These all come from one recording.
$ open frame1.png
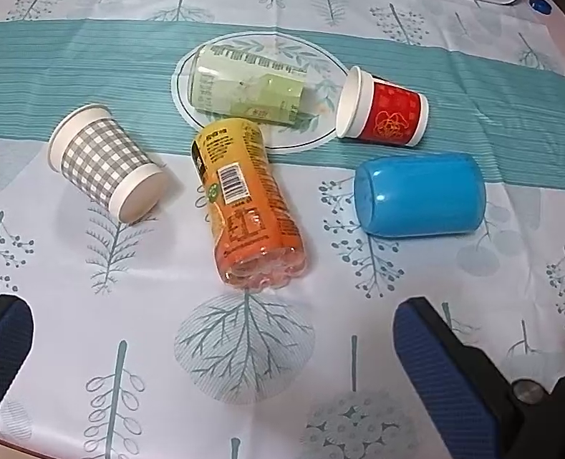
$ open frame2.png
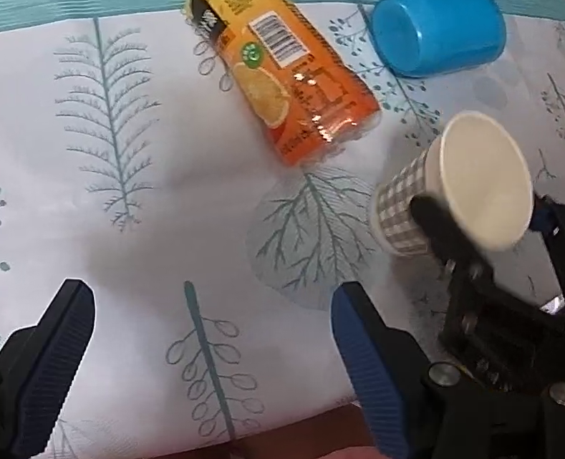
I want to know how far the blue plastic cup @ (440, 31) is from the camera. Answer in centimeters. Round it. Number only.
28
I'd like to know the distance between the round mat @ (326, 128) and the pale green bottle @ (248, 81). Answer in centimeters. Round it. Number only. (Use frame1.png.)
10
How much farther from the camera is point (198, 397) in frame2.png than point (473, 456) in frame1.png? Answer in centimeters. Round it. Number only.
16
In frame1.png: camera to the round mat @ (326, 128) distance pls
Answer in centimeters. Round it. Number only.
45
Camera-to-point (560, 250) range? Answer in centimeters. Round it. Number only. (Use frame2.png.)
23
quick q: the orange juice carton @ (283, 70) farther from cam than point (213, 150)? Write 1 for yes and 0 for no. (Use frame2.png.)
0
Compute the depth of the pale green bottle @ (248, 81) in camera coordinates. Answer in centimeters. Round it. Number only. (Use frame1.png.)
40
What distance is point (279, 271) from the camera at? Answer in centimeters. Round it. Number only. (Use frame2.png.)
26
